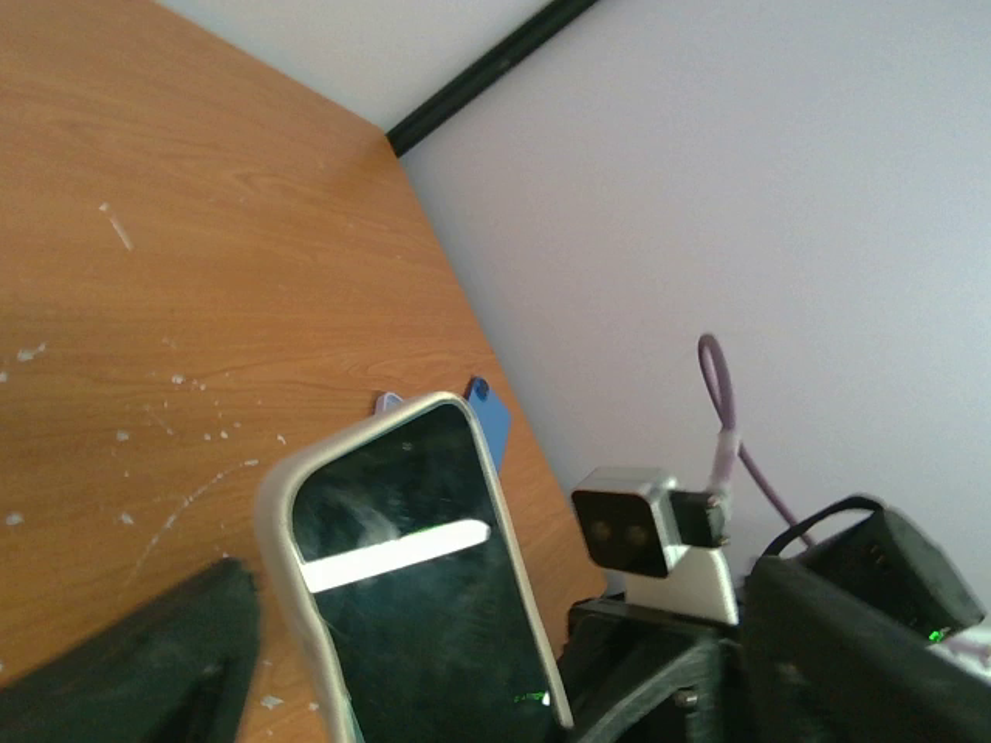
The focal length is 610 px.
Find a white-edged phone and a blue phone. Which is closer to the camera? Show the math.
White-edged phone: pixel (390, 550), depth ~ 16.0 cm
Blue phone: pixel (486, 406), depth ~ 70.6 cm
Compare the depths: 16.0 < 70.6
Answer: white-edged phone
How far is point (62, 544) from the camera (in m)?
0.274
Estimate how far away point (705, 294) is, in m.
0.746
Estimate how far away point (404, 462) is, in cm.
16.8
